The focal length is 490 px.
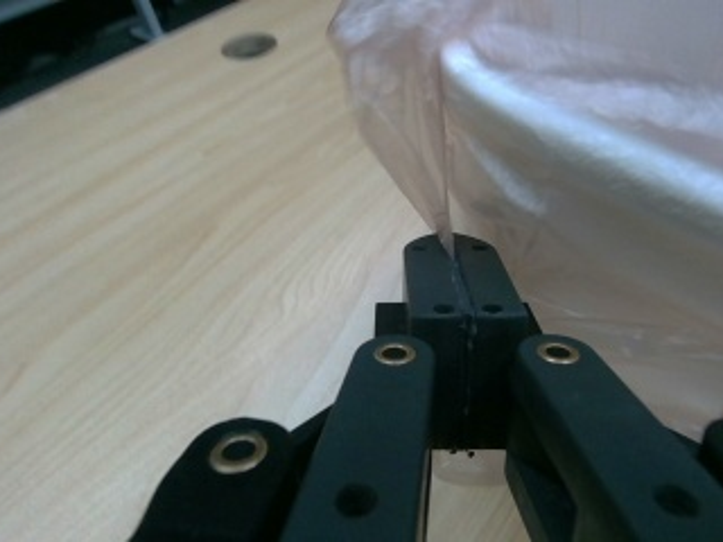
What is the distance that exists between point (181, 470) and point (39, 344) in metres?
0.237

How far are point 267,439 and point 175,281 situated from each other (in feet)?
0.735

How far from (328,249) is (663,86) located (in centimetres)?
17.3

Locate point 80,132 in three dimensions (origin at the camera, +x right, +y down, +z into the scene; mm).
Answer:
(-204, -101, 376)

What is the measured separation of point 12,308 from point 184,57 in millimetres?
269

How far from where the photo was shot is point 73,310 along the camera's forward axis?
0.264 metres

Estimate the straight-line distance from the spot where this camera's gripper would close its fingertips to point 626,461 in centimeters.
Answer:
6.2

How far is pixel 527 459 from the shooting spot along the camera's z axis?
0.078 m

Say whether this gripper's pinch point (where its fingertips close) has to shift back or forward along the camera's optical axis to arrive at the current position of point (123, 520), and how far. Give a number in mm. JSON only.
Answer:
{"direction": "forward", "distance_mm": 80}

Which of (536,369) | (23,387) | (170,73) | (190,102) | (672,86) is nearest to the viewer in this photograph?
(536,369)

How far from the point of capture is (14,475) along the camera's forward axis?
0.689 ft

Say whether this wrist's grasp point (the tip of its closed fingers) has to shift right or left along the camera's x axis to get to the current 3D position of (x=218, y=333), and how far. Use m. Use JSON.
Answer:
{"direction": "left", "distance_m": 0.089}

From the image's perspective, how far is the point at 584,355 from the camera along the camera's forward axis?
0.074 metres

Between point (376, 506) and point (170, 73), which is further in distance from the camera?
point (170, 73)

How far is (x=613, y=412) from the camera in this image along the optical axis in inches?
2.40

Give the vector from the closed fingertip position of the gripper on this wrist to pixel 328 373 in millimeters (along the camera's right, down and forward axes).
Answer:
(-34, 38, 110)

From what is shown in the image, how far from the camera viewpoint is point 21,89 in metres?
1.792

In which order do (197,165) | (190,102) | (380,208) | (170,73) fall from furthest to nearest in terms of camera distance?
(170,73) > (190,102) > (197,165) > (380,208)

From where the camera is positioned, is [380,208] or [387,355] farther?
[380,208]

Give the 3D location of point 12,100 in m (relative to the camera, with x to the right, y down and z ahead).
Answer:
(-1.160, -0.571, 1.745)

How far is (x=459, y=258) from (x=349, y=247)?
16.4 cm

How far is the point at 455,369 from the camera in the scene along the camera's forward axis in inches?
3.35

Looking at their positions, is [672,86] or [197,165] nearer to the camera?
[672,86]

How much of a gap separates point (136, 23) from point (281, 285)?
7.050 ft

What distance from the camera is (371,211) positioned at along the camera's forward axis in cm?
28.8

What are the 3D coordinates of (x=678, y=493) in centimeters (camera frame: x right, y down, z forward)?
(3.4, 2.4, 4.9)

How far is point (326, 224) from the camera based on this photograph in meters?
0.284
